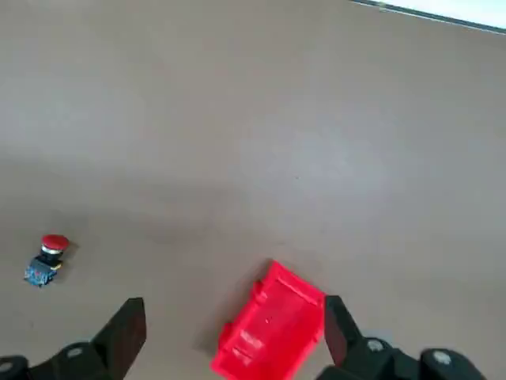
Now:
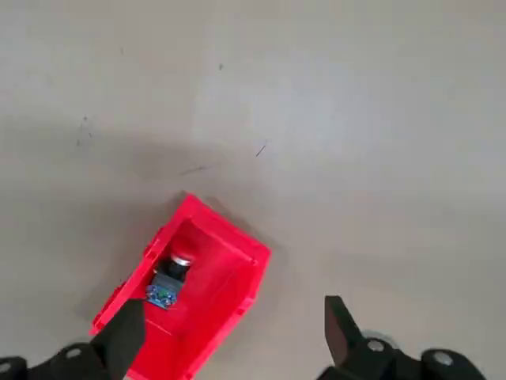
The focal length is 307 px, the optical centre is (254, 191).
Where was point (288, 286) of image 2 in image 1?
hidden
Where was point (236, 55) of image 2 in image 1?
[308, 164]
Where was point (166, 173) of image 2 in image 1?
[261, 244]
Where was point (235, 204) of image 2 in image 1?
[308, 265]
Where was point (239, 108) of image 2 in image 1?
[311, 198]
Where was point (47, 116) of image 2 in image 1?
[183, 208]
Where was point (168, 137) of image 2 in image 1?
[263, 219]
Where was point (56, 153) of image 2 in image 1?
[187, 232]
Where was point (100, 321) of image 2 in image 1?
[224, 351]
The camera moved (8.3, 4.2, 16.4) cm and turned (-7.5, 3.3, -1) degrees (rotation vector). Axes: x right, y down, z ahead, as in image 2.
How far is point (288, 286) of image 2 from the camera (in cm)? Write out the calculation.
In image 1: hidden, so can't triangulate
Depth by eye ≈ 39.6 cm
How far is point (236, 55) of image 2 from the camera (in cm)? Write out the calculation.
In image 1: (308, 164)
Lens distortion: small
With the camera's turn undone = (308, 164) rotated by (7.5, -3.3, 1) degrees = (292, 124)
Disparity in y = 124 − 55 = 69 px
Pixels from centre = 124 − 191 = -67 px
Depth = (focal length × move down − pixels from centre × move ahead) / disparity = (307 × 4.2 − (-67) × 16.4) / 69 = (1289.4 − (-1098.8)) / 69 = 2388.2 / 69 = 34.6 cm
